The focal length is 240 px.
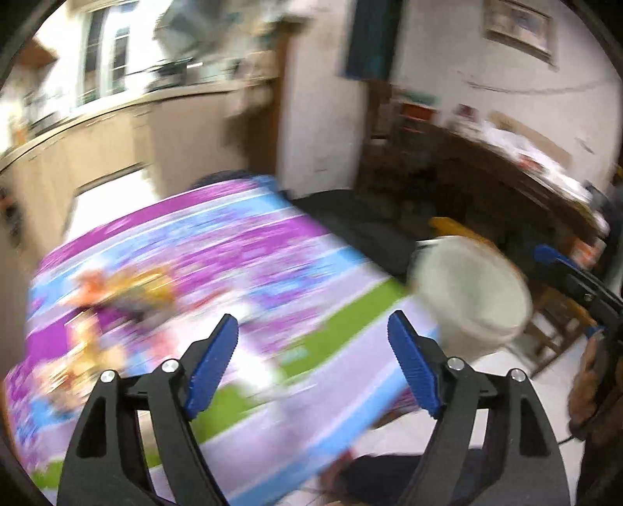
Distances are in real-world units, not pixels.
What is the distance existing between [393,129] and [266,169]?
110.2 centimetres

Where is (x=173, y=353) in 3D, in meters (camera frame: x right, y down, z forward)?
(-0.156, 0.107, 0.217)

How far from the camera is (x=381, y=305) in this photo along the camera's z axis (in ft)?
1.07

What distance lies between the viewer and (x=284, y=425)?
18.8cm

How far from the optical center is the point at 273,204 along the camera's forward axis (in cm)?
50.6

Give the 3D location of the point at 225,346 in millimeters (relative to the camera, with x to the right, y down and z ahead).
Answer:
(-39, 39, 94)

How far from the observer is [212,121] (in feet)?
3.38

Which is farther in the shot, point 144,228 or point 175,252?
point 144,228

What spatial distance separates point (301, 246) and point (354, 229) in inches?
31.13

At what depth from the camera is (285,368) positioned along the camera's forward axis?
0.781 ft

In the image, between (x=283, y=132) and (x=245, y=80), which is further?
(x=283, y=132)

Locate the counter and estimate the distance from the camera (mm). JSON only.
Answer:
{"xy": [194, 89], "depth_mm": 846}

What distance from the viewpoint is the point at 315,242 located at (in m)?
0.42

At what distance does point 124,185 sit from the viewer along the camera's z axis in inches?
65.96

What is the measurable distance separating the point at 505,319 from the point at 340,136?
1366mm

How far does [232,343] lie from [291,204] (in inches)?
47.58

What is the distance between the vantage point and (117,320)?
234 millimetres

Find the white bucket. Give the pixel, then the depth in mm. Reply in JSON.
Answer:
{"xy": [470, 295], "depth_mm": 489}

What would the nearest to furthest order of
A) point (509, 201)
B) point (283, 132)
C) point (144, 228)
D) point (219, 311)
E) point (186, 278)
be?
point (219, 311) < point (186, 278) < point (144, 228) < point (509, 201) < point (283, 132)
